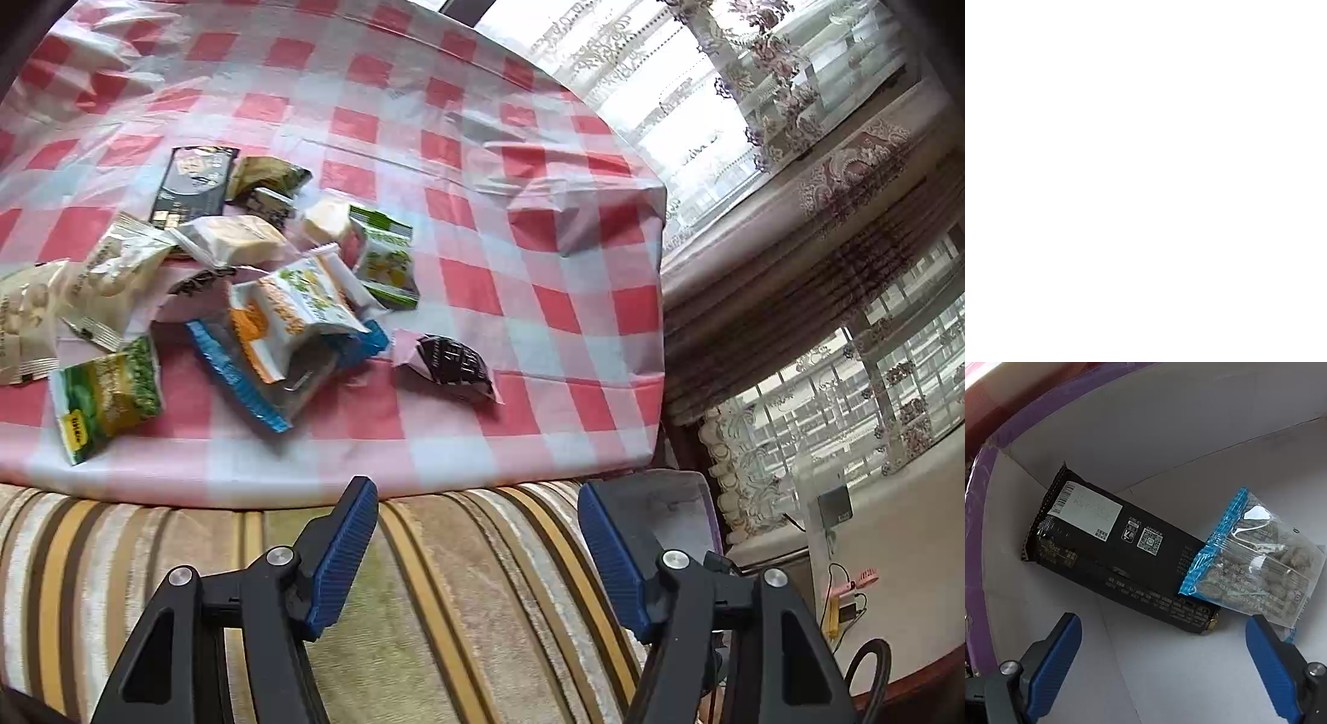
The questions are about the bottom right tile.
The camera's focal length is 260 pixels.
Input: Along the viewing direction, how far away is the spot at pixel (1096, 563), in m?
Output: 0.152 m
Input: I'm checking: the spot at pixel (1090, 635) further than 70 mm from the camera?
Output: yes
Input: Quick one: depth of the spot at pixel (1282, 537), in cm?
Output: 15.3 cm
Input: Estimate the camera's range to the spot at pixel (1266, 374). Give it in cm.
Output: 14.7 cm
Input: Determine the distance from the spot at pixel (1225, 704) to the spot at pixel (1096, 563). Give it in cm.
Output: 13.4 cm
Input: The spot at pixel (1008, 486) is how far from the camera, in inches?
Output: 5.6 in
